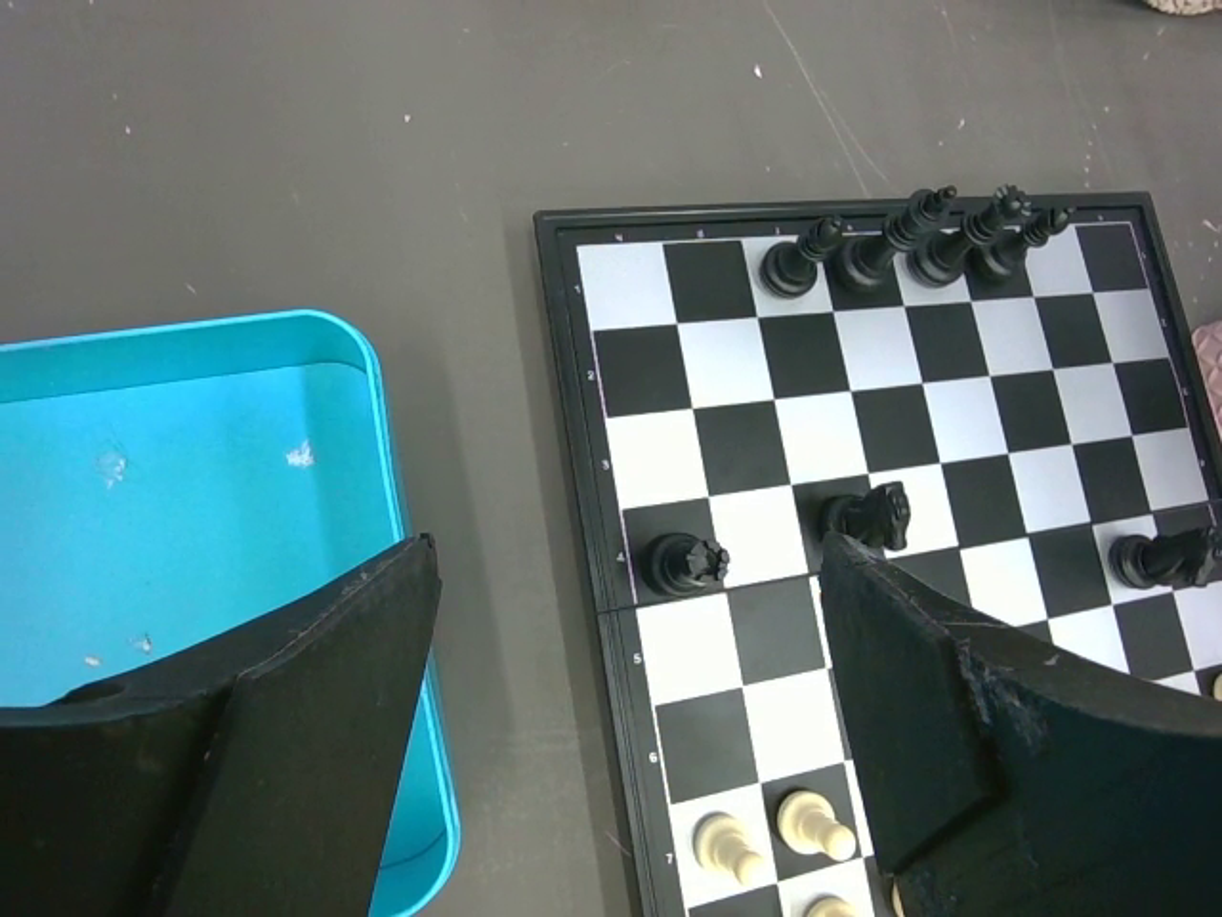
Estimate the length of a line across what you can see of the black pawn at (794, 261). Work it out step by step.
Actual span ≈ 3.6 cm
Opposite edges: (775, 292), (822, 218)
Apparent span = √((822 − 775)² + (292 − 218)²) = 88 px
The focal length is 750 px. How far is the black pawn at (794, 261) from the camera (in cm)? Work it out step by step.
Distance = focal length × actual span ÷ apparent span = 750 × 3.6 ÷ 88 = 30.7 cm
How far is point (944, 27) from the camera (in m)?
0.39
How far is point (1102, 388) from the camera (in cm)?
34.5
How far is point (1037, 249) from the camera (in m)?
0.35
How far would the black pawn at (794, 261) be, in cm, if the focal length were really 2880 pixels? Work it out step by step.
Distance = focal length × actual span ÷ apparent span = 2880 × 3.6 ÷ 88 = 117.8 cm
